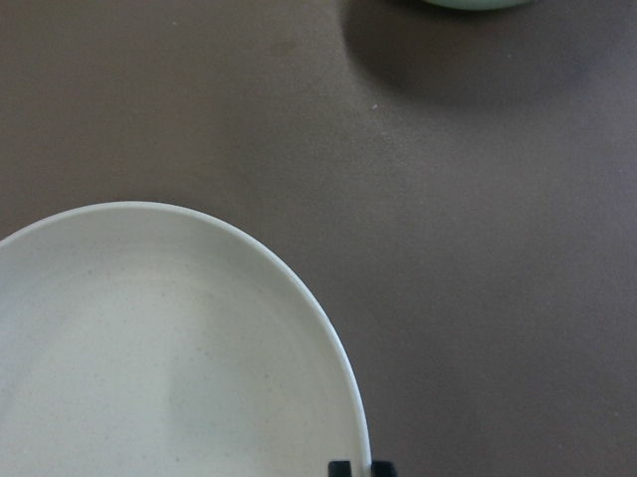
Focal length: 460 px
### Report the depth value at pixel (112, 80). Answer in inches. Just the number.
9.4

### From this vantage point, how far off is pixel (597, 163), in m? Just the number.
0.190

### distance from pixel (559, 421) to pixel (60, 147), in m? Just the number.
0.256

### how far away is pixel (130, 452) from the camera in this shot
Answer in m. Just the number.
0.187

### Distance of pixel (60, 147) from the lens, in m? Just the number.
0.233

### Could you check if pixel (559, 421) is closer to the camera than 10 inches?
Yes

